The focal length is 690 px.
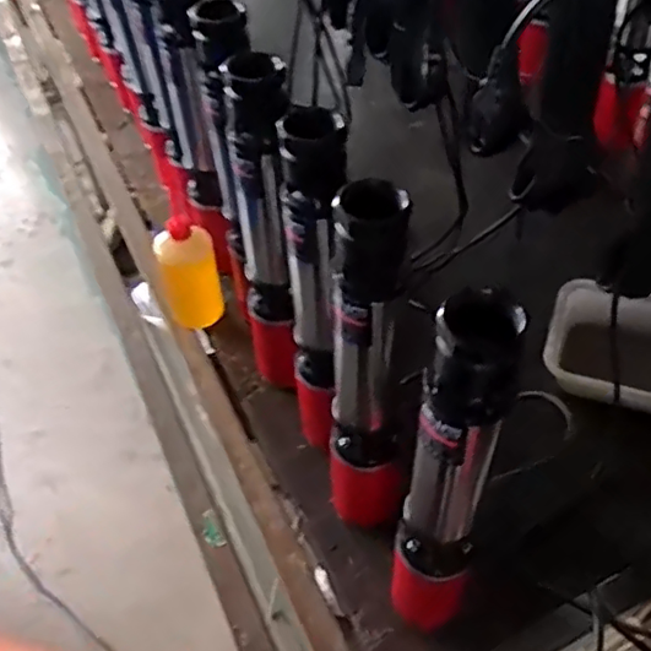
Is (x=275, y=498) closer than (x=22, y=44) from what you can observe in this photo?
Yes

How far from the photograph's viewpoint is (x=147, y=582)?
159.5 centimetres

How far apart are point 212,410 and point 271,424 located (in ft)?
0.29

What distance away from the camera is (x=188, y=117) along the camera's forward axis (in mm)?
924

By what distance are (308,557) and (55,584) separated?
1042 millimetres

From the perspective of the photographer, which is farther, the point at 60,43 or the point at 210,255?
the point at 60,43

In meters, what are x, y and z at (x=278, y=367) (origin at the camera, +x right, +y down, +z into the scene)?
(-0.060, 0.055, 0.907)

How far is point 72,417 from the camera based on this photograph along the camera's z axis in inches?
77.01

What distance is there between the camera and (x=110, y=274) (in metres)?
1.16

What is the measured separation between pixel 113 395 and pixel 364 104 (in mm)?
1133

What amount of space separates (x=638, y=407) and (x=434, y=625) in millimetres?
361

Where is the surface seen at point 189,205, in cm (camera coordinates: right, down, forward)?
(-19.8, -17.5, 103.3)

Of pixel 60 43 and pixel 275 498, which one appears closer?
pixel 275 498

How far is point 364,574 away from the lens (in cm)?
75.6

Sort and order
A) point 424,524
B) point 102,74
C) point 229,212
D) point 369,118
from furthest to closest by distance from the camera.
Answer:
point 102,74 → point 369,118 → point 229,212 → point 424,524

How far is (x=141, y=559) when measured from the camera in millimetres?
1618

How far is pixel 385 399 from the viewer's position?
0.69 m

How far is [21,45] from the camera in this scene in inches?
66.36

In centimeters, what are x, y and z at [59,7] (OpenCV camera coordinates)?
(-66.0, -79.0, 179.6)

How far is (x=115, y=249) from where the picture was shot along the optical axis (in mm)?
2153

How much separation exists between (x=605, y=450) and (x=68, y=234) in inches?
76.93

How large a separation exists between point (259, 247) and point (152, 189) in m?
0.51

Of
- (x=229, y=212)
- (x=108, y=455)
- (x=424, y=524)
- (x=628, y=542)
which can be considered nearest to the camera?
(x=424, y=524)
